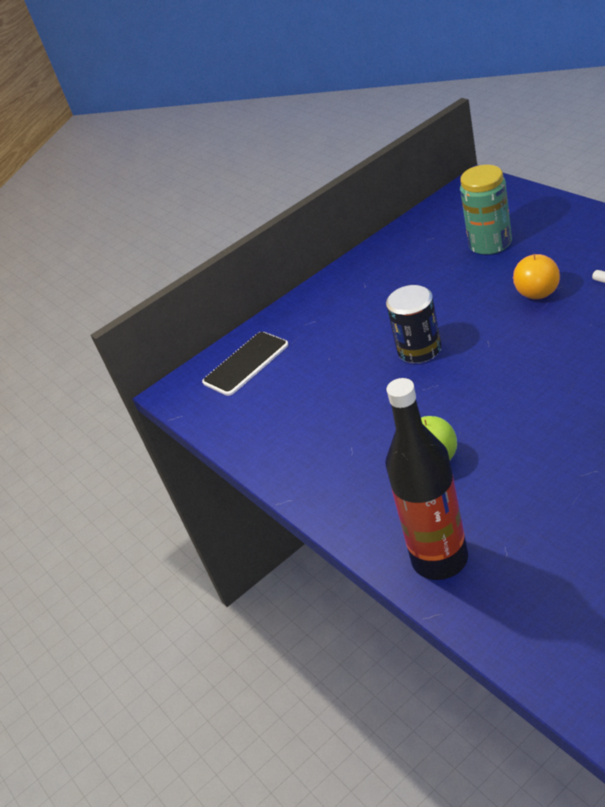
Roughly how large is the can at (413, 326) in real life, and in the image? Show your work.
Physical size ≈ 12.7 cm
Edges: (406, 286), (421, 362)
Size in the image = √((421 − 406)² + (362 − 286)²) = 77 px
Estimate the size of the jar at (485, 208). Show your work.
Physical size ≈ 15.9 cm
Edges: (480, 166), (491, 254)
Size in the image = √((491 − 480)² + (254 − 166)²) = 89 px
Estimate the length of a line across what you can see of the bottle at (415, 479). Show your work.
Physical size ≈ 7.5 cm
Edges: (390, 486), (452, 471)
Size in the image = √((452 − 390)² + (486 − 471)²) = 64 px
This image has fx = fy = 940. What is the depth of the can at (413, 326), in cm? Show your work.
Depth = focal length × physical size / size in the image = 940 × 12.7 / 77 = 155.0 cm
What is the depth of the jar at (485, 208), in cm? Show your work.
Depth = focal length × physical size / size in the image = 940 × 15.9 / 89 = 167.9 cm
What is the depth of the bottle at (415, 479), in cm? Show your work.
Depth = focal length × physical size / size in the image = 940 × 7.5 / 64 = 110.2 cm
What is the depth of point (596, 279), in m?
1.580
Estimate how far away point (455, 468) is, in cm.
134.6
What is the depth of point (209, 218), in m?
3.401
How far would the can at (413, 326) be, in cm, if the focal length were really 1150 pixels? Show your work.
Depth = focal length × physical size / size in the image = 1150 × 12.7 / 77 = 189.7 cm
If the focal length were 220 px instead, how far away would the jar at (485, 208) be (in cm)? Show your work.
Depth = focal length × physical size / size in the image = 220 × 15.9 / 89 = 39.3 cm
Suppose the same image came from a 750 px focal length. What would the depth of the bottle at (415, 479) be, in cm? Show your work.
Depth = focal length × physical size / size in the image = 750 × 7.5 / 64 = 87.9 cm
